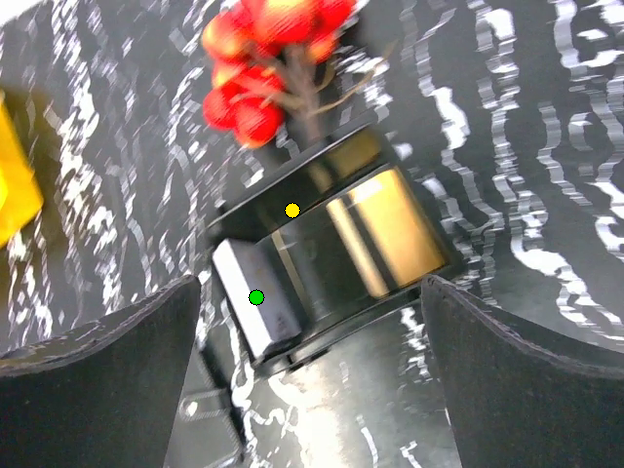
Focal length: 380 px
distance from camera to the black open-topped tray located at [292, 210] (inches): 12.2
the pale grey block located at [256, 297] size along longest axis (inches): 3.4
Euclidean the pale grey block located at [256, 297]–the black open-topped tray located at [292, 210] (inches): 3.1
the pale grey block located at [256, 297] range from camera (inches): 10.9
